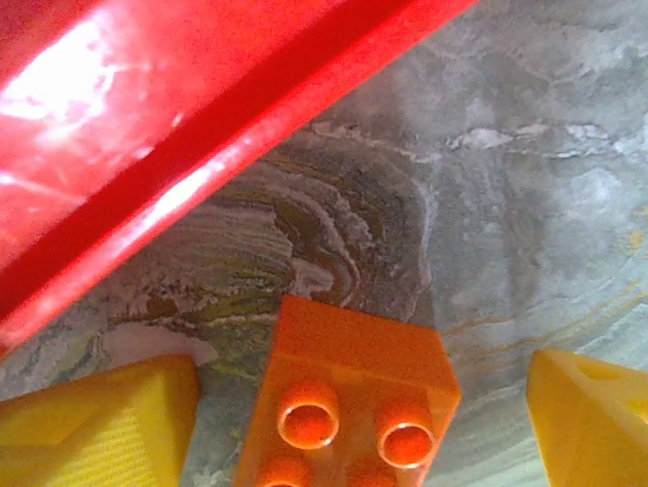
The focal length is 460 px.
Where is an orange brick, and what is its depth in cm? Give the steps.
Location: (359, 399)
Endpoints: (261, 390), (443, 434)
Apparent size = √((443 − 261)² + (434 − 390)²) = 187 px
Physical size ≈ 3.1 cm
Distance = focal length × physical size / apparent size = 460 × 3.1 / 187 = 7.6 cm
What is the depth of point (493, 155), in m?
0.08
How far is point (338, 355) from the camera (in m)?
0.07
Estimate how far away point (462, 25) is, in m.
0.08
